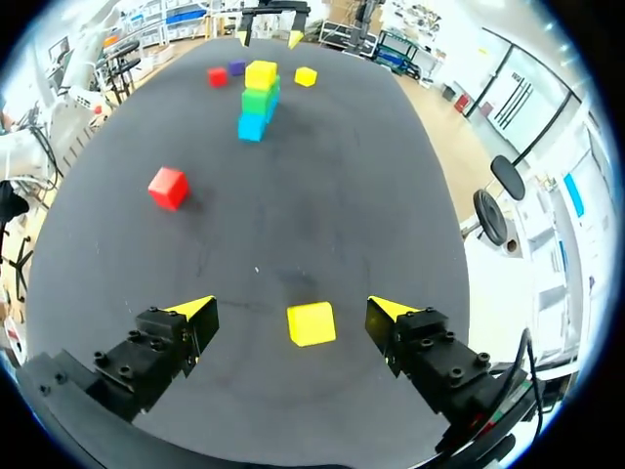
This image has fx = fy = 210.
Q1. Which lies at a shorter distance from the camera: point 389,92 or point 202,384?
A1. point 202,384

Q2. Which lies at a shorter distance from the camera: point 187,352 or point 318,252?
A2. point 187,352

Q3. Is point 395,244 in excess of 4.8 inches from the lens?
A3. yep

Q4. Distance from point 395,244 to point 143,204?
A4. about 11.6 inches

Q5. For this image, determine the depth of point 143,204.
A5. about 7.3 inches

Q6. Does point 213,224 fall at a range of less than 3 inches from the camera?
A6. nope

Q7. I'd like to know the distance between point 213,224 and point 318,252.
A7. about 4.3 inches

